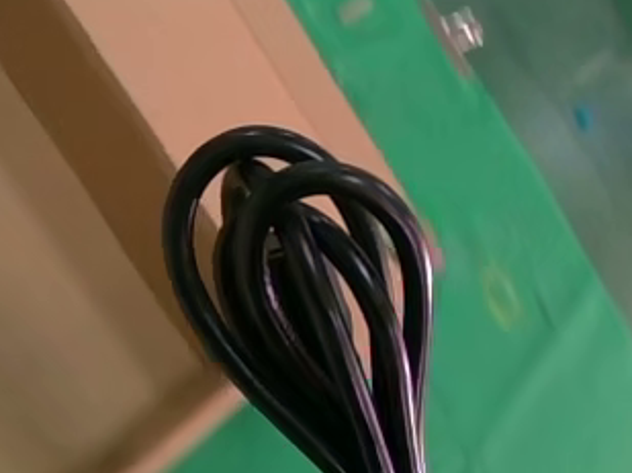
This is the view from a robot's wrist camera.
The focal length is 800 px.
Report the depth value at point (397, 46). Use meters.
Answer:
0.631
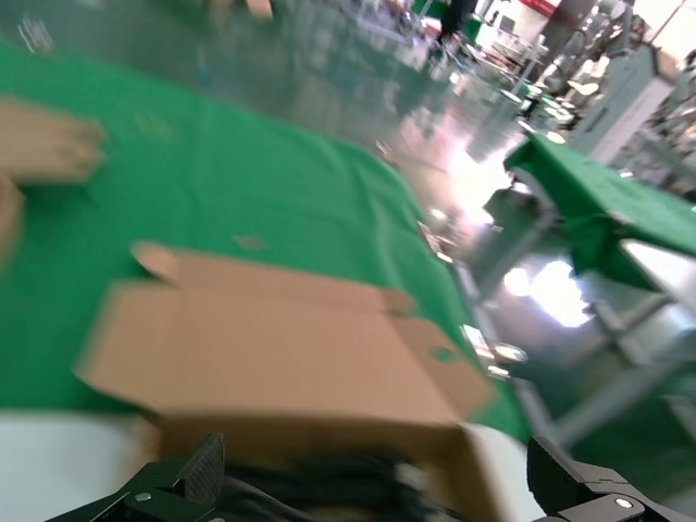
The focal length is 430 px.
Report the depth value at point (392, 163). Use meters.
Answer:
0.846
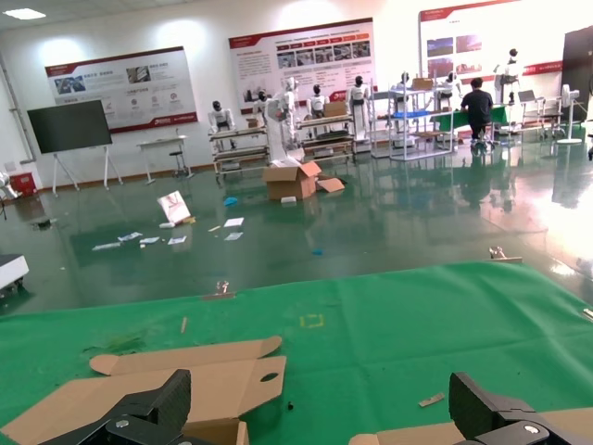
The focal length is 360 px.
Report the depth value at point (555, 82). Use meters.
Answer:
6.024
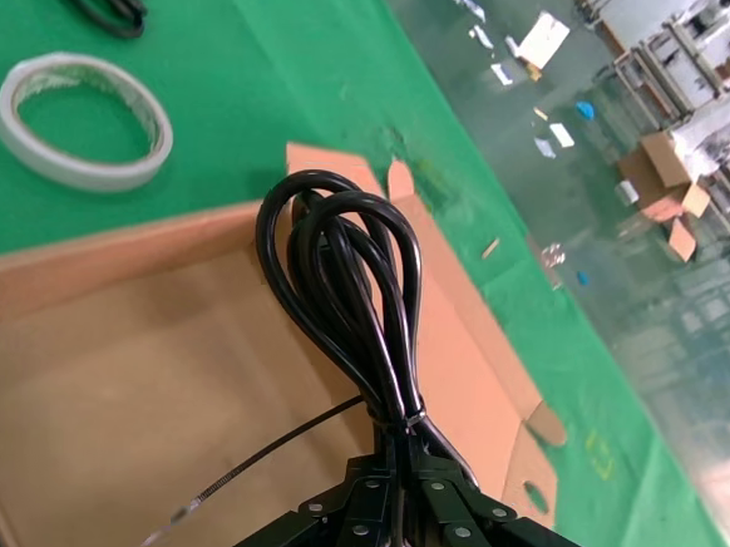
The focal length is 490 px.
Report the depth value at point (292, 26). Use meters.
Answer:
0.503
